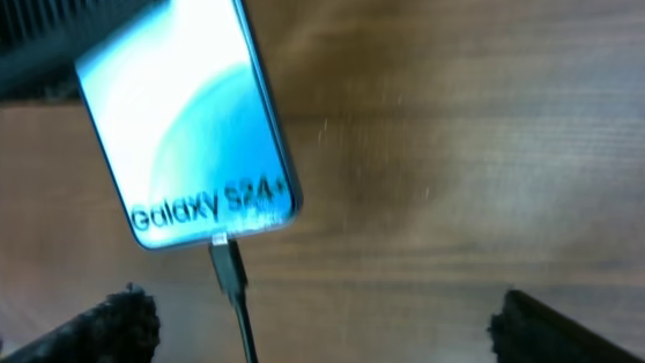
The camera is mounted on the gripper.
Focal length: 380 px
- farther one between point 427,133 and point 172,23: point 427,133
- depth at point 156,65: 135mm
- depth of point 19,149: 636mm
- point 74,138 depth: 531mm
- distance from point 74,138 to point 379,59: 468mm
- farther from lens, point 28,130 or point 379,59: point 28,130
